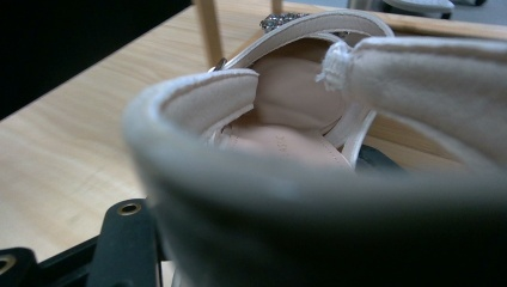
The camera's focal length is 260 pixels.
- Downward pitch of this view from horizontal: 48°
